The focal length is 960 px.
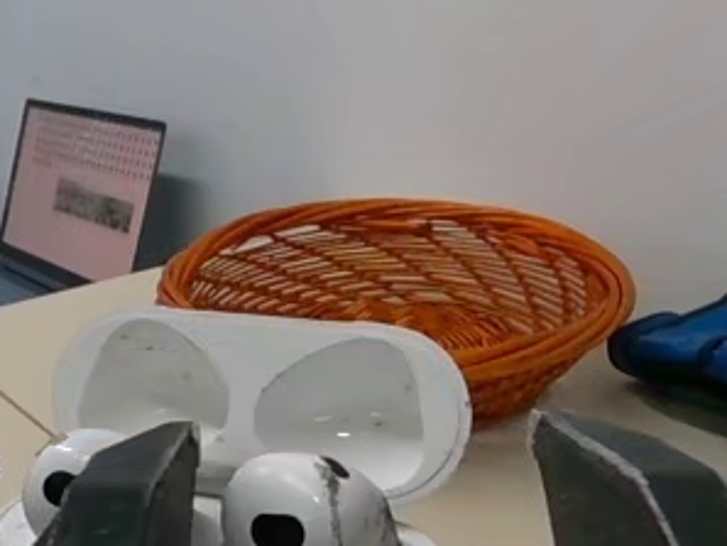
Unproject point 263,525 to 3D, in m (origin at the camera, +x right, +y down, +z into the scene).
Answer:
(-0.012, 0.029, 0.107)

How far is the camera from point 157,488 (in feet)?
0.268

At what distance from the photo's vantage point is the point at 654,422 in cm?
57.3

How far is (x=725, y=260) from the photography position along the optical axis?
24.99 inches

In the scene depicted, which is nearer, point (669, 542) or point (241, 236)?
point (669, 542)

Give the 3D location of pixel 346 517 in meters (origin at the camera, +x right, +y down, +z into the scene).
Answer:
(-0.002, 0.028, 0.105)

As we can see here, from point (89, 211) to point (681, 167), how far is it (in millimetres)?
680

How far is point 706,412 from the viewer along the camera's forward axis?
58.9cm

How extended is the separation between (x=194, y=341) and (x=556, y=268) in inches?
21.57

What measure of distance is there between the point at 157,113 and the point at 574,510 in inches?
40.83

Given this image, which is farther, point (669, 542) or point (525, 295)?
point (525, 295)

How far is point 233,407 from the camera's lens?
0.404ft

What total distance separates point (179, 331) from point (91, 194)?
3.287 feet

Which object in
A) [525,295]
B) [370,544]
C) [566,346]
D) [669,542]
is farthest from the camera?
[525,295]

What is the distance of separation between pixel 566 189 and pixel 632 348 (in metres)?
0.160

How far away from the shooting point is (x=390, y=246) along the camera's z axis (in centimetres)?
71.7

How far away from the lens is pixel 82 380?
5.33 inches

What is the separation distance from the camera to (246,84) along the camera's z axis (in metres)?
0.960

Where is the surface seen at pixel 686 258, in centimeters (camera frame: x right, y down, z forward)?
(21.5, -0.9, 65.2)

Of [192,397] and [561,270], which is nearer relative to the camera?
[192,397]

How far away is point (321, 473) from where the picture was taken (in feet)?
0.350

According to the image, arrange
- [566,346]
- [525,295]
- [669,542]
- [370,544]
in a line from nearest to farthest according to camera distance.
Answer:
[669,542] < [370,544] < [566,346] < [525,295]

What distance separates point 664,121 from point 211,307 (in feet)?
1.068
